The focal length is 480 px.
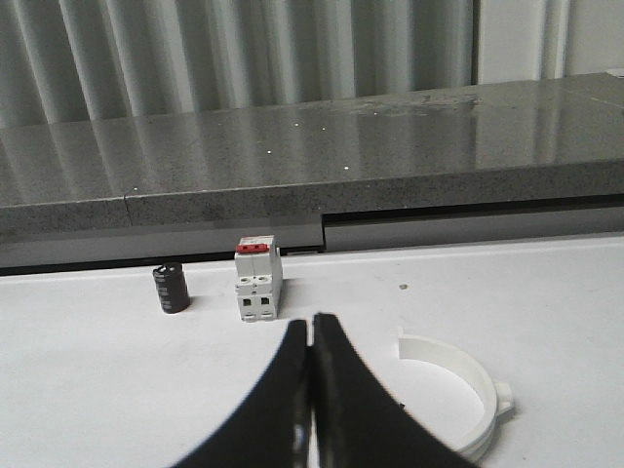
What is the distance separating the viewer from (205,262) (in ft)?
1.991

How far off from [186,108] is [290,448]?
1090 millimetres

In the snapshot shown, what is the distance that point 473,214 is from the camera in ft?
1.868

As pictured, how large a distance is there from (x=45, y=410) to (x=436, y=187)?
1.410ft

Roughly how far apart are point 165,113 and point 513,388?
3.156ft

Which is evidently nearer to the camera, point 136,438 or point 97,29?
point 136,438

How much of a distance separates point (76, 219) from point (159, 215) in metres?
0.101

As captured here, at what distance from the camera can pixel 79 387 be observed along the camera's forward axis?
41.5 cm

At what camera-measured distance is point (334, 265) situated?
1.847 feet

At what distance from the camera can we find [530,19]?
3.153 ft

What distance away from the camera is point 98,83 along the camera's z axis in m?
1.068

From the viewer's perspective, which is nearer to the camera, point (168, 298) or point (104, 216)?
point (168, 298)

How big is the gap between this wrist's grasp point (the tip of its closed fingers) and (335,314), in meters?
0.361

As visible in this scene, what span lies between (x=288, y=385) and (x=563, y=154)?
559 mm

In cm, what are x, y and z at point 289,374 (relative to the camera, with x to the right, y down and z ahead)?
(-0.4, 2.7, 8.6)

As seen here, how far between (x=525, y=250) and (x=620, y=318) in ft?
0.460

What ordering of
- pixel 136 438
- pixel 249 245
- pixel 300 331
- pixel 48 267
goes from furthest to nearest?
pixel 48 267, pixel 249 245, pixel 136 438, pixel 300 331

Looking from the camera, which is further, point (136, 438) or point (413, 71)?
point (413, 71)

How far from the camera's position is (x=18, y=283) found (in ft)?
2.013

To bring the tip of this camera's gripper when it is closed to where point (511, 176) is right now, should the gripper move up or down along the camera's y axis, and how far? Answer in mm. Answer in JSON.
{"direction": "up", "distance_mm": 82}

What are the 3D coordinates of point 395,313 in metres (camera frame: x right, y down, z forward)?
(0.084, 0.088, 0.464)

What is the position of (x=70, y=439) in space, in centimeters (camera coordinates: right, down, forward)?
(-17.8, 16.2, 36.1)

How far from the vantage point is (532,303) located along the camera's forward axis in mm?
455

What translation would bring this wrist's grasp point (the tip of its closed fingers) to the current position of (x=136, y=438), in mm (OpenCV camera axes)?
(-130, 126, 239)

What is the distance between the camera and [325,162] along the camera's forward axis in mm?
621

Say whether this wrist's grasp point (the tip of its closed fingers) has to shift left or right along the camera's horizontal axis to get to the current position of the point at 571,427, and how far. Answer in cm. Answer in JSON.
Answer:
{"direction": "right", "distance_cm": 17.3}

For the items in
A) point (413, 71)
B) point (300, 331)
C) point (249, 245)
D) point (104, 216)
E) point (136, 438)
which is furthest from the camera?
point (413, 71)
